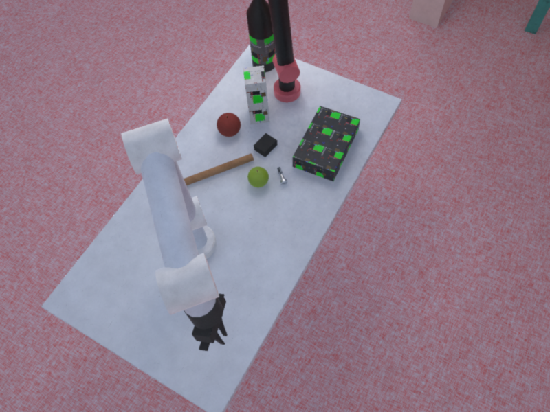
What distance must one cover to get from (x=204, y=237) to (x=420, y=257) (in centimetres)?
106.5

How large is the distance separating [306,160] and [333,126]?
15.7 centimetres

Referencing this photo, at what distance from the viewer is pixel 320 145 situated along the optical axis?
5.278 ft

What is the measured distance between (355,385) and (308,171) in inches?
33.71

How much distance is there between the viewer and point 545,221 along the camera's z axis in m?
2.184

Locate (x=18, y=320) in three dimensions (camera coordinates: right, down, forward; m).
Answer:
(-1.058, 0.472, 2.085)

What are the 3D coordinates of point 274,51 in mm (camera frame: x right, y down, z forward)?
(-1, -550, 1793)

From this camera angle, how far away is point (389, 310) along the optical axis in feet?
6.663

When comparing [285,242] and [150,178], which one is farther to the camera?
[285,242]

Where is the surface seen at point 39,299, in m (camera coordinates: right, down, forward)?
(-0.988, 0.394, 2.123)

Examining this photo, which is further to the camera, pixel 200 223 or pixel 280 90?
pixel 280 90

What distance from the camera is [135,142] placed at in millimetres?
936

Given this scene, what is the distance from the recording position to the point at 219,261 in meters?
1.497

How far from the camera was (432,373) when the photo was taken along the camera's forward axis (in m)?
1.907

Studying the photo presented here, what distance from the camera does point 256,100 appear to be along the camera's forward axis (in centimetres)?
163.0

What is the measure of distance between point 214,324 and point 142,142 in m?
0.374

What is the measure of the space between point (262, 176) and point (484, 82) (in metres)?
1.581

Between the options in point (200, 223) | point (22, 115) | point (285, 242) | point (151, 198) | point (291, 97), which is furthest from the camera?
point (22, 115)

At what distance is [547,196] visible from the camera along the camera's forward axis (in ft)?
7.356

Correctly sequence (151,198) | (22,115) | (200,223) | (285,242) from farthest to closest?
(22,115)
(285,242)
(200,223)
(151,198)

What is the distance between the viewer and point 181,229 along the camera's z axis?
912mm

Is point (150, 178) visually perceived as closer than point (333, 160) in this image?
Yes

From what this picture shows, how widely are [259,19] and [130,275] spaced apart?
35.64 inches
